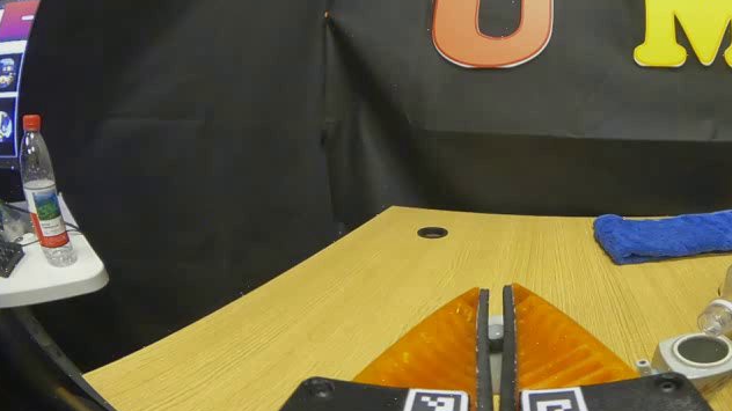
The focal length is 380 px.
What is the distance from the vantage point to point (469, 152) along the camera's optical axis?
731mm

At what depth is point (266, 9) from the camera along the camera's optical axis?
0.701 metres

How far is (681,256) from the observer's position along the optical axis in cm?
38.9

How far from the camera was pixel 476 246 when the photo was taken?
1.838 ft

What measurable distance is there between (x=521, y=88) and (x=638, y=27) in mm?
285

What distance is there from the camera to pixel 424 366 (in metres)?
0.101

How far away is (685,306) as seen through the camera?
28.5cm

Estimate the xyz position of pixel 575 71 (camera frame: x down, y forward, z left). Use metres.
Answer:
(-0.288, 0.577, -0.391)

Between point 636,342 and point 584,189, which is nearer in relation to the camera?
point 636,342

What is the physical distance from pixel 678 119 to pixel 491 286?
1.645 feet

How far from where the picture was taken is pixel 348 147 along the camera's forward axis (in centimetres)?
88.3

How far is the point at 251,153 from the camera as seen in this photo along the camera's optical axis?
76.6 centimetres

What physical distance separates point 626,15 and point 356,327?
0.753 meters

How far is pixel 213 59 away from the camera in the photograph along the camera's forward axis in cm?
66.0

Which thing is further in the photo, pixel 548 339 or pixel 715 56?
pixel 715 56

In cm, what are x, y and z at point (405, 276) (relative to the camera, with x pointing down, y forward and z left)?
(10.5, 47.7, -4.7)

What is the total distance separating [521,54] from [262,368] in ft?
2.396

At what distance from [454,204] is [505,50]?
39.2 centimetres

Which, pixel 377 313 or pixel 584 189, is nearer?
pixel 377 313

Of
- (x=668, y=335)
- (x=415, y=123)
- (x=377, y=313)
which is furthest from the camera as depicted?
(x=415, y=123)

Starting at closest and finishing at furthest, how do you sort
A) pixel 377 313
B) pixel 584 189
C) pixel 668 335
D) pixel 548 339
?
pixel 548 339, pixel 668 335, pixel 377 313, pixel 584 189

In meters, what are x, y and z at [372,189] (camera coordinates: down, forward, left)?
(-0.043, 0.890, -0.015)

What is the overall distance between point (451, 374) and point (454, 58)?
29.78 inches
